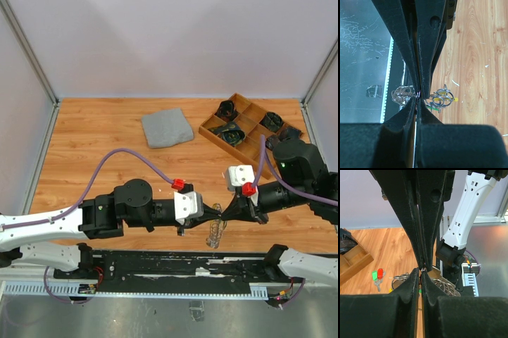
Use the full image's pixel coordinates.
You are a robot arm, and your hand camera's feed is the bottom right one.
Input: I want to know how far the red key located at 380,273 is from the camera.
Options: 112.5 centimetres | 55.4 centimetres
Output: 55.4 centimetres
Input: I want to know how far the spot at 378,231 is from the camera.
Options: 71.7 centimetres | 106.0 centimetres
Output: 71.7 centimetres
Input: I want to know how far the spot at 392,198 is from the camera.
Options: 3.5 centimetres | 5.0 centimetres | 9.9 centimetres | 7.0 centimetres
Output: 9.9 centimetres
